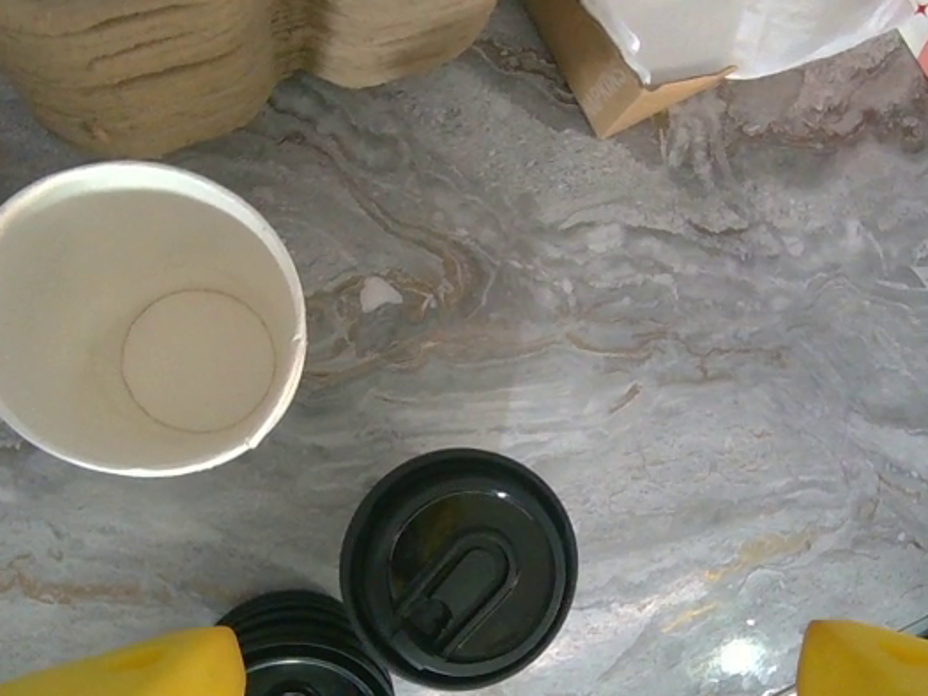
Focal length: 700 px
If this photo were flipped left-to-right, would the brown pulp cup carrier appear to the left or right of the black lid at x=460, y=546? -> Right.
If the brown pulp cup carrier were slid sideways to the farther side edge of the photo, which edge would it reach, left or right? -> Right.
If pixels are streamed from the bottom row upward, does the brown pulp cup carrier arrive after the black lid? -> Yes.
